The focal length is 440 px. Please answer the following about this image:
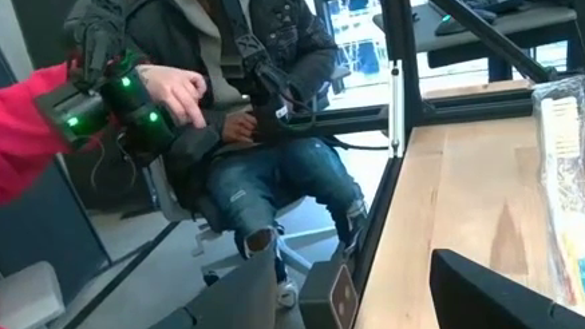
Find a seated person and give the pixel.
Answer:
(244, 98)

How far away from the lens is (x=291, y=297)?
1595 mm

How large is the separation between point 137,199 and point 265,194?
165.3 cm

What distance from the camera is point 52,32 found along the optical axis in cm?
268.5

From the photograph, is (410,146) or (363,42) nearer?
(410,146)

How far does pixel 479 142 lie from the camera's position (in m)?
0.574

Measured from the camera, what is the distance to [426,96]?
30.68 inches

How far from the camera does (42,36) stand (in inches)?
107.20

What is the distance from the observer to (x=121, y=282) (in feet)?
6.735

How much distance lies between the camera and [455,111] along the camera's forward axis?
25.57 inches

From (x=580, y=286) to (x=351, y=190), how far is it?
1.131m

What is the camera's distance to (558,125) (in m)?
0.213

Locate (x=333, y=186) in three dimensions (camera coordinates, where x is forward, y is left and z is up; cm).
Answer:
(134.1, -13.1, -6.9)

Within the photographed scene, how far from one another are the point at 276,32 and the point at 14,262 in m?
1.421

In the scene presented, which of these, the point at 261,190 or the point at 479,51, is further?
the point at 261,190

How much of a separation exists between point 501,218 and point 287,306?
1302 millimetres

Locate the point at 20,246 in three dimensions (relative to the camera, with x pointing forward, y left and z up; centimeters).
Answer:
(182.8, 112.2, -34.2)

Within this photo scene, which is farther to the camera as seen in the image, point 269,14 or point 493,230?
point 269,14
